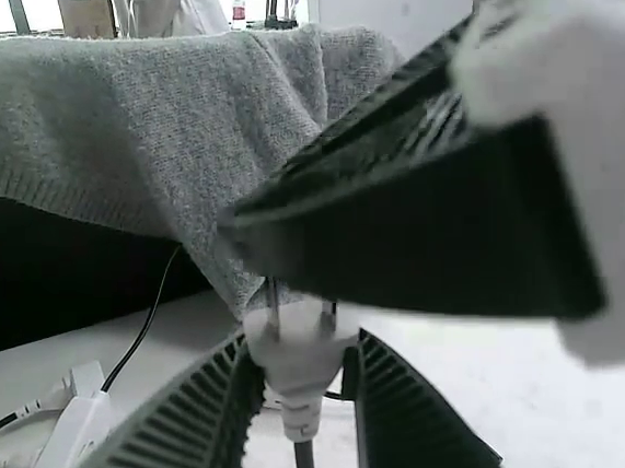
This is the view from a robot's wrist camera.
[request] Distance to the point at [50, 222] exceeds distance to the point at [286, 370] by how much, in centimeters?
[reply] 29.2
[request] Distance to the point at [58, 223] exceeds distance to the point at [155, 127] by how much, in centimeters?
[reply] 6.9
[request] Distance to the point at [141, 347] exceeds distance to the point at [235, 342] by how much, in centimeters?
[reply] 24.6
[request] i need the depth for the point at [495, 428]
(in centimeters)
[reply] 30.3
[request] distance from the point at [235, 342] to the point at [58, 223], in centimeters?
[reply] 35.3
